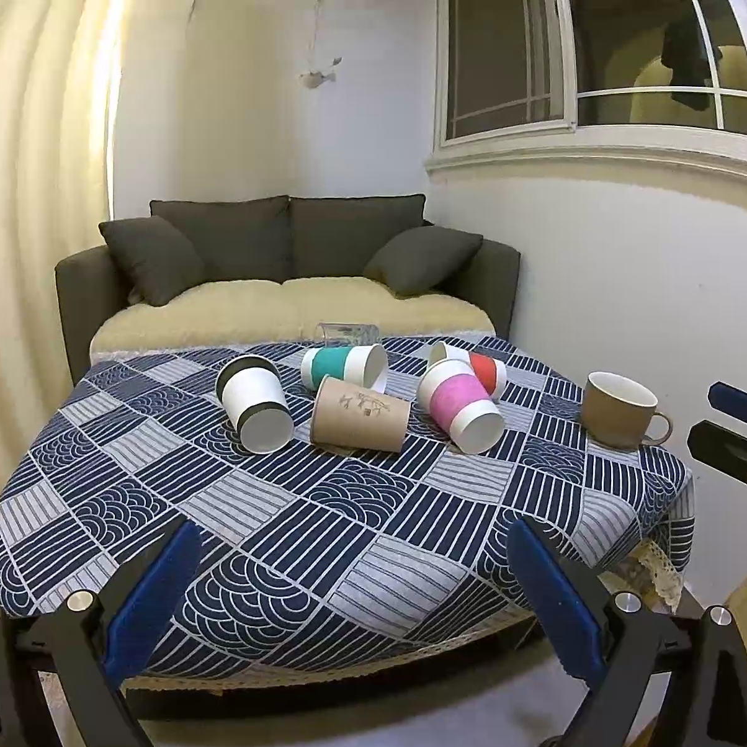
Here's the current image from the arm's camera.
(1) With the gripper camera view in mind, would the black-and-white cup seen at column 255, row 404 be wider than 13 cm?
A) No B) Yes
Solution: A
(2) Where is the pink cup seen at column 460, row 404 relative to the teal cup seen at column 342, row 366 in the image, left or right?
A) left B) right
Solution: B
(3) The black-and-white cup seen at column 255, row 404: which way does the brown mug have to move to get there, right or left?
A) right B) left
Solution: B
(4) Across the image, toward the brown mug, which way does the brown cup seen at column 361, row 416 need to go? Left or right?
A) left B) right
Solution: B
